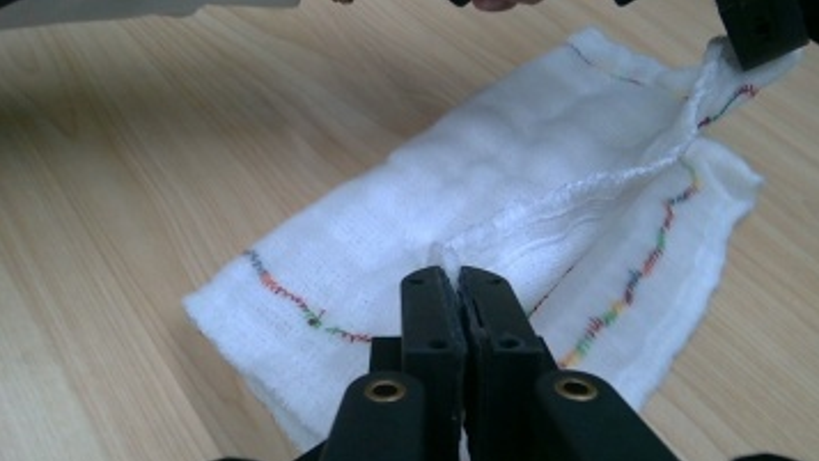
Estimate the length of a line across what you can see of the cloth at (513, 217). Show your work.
Actual size ≈ 15.7 cm
Edges: (445, 115), (639, 405)
Size in pixels = √((639 − 445)² + (405 − 115)²) = 349 px
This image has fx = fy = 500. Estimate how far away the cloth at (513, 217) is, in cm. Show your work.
Depth = focal length × actual size / size in pixels = 500 × 15.7 / 349 = 22.5 cm
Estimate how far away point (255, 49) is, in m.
0.263
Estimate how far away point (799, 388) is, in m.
0.202
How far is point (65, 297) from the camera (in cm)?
17.1
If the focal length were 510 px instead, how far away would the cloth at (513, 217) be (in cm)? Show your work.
Depth = focal length × actual size / size in pixels = 510 × 15.7 / 349 = 22.9 cm
